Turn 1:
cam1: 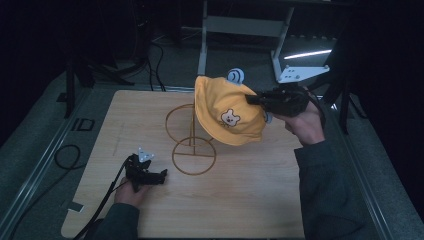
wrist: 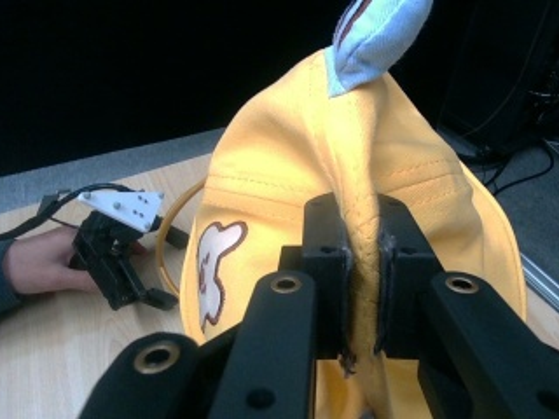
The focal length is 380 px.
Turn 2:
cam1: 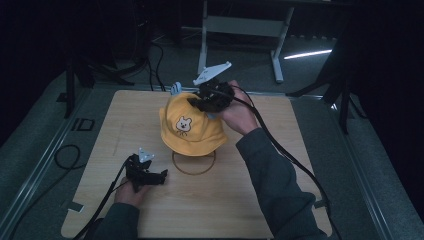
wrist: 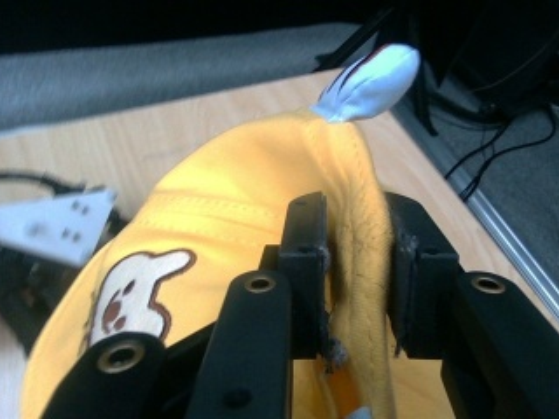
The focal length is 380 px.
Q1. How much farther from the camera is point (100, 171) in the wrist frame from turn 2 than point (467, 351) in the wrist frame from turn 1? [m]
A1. 0.381 metres

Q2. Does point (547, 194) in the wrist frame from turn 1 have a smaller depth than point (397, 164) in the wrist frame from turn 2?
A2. nope

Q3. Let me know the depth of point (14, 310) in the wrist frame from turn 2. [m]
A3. 0.273 metres

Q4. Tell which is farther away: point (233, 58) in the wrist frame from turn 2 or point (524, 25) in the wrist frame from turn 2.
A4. point (233, 58) in the wrist frame from turn 2

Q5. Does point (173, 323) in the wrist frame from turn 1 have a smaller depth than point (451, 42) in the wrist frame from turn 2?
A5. yep

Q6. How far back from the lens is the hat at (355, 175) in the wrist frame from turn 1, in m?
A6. 0.094 metres

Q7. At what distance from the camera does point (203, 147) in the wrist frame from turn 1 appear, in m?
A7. 1.616 metres

